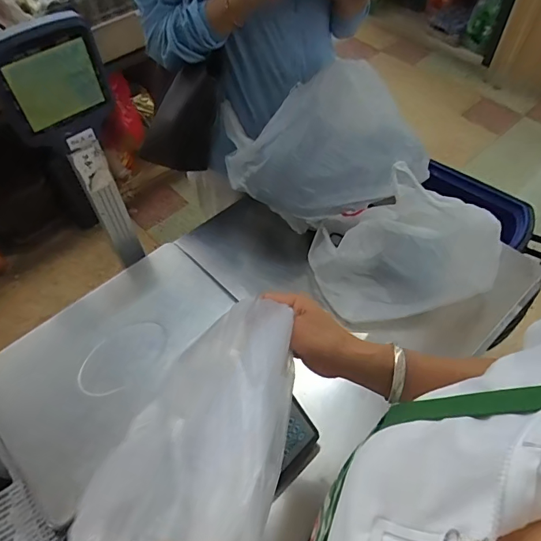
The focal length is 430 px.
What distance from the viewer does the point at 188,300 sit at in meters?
0.649

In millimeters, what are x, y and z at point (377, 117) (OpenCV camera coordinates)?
(195, -279, 788)

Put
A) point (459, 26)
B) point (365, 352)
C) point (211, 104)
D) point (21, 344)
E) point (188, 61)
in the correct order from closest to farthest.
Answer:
point (365, 352) → point (21, 344) → point (188, 61) → point (211, 104) → point (459, 26)

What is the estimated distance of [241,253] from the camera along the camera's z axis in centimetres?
91.6

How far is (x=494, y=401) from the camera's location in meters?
0.267

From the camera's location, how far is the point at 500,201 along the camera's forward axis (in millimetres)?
1045

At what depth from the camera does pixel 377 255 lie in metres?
0.745

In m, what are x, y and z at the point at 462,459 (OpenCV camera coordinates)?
(0.108, 0.106, 0.243)

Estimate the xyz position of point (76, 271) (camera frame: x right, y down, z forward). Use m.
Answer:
(-0.839, 0.006, 1.872)

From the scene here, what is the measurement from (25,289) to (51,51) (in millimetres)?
1618

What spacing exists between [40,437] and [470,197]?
1.042 metres

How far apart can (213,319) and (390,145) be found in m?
0.483

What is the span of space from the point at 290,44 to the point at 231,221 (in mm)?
365

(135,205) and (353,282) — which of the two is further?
(135,205)

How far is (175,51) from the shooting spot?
0.740m

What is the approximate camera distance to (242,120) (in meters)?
0.874

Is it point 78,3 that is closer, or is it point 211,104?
point 211,104

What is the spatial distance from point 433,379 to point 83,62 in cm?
50.3

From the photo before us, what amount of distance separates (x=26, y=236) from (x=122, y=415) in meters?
1.555

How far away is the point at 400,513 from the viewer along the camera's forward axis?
0.254 meters

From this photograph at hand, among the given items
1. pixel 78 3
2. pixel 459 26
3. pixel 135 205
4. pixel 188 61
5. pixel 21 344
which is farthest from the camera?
pixel 135 205

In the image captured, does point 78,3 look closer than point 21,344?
No

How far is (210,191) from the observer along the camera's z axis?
104.6 cm
